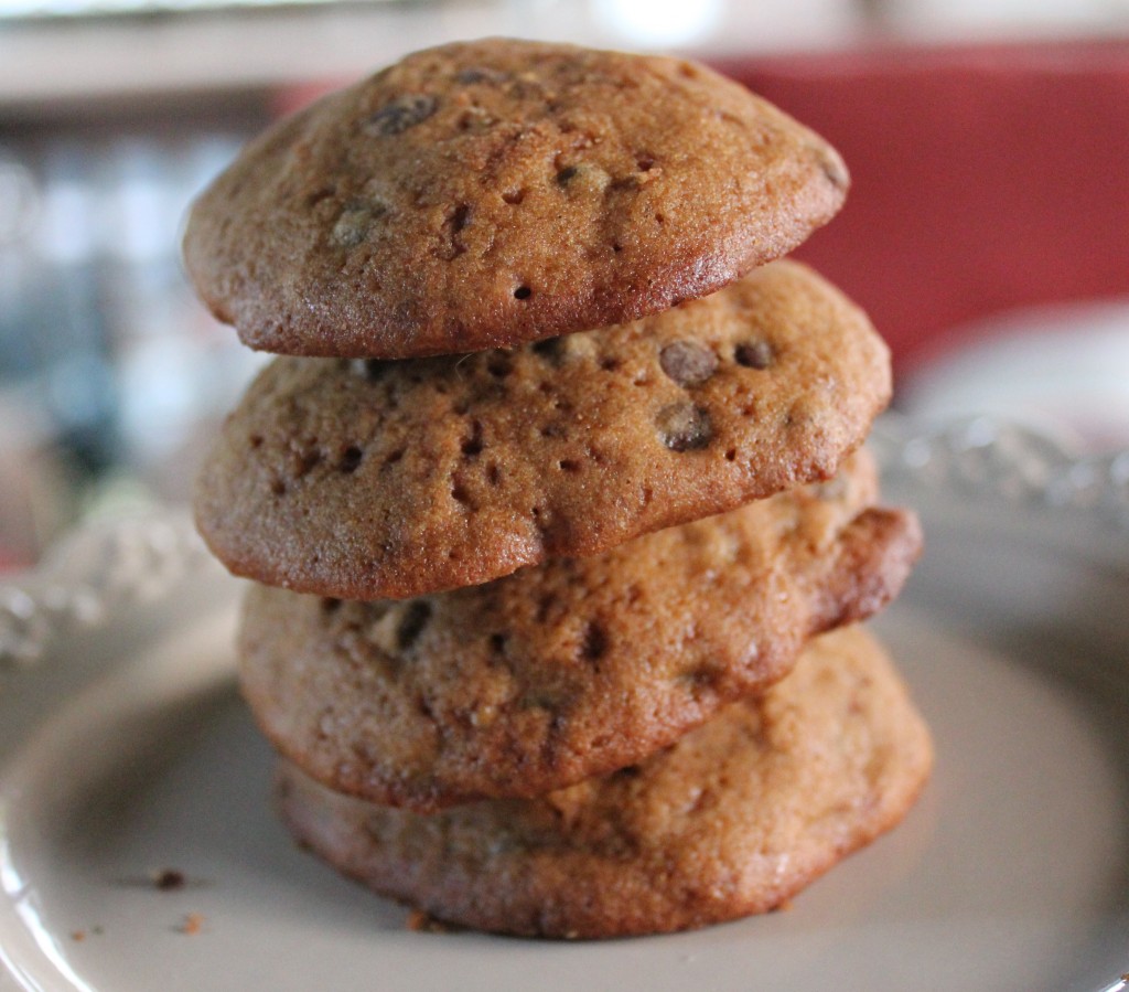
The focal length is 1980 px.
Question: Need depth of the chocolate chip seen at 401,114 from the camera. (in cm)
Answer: 20.5 centimetres

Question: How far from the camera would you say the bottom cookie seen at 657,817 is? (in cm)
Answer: 21.1 centimetres

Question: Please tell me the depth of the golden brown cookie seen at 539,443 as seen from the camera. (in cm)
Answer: 19.6 centimetres

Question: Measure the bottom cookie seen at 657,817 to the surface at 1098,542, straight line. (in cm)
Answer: 9.5 centimetres

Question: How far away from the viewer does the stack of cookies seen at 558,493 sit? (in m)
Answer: 0.192 metres

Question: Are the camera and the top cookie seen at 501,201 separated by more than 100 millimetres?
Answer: yes

